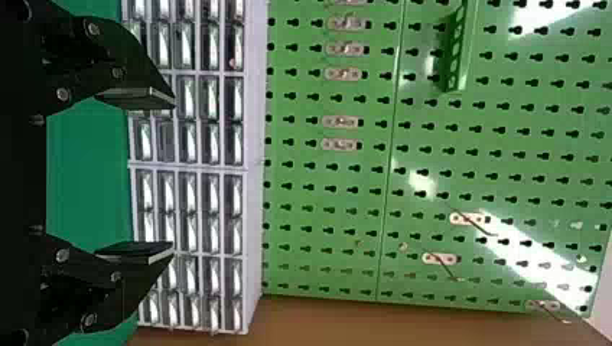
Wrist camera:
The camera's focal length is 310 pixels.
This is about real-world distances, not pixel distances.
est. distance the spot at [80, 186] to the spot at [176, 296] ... 31.1 centimetres.
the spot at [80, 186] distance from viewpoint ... 46.1 centimetres.
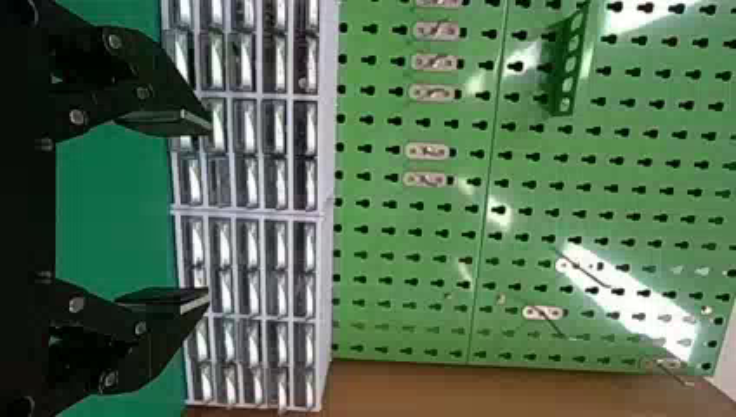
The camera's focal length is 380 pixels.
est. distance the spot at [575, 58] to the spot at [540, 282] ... 44.1 centimetres.
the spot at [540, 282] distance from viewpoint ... 78.3 centimetres.
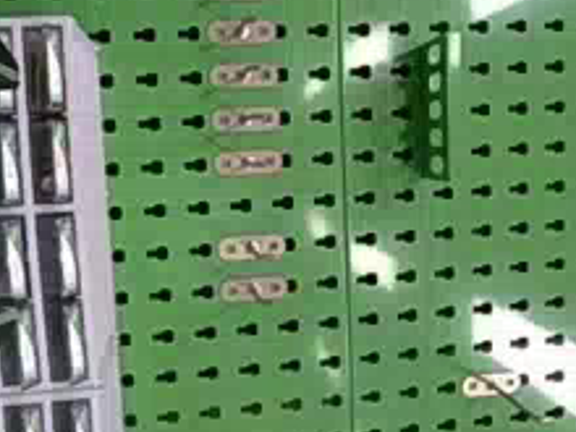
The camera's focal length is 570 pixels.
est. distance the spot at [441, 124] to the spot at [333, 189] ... 15.6 centimetres.
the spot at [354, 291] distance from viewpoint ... 76.7 centimetres.
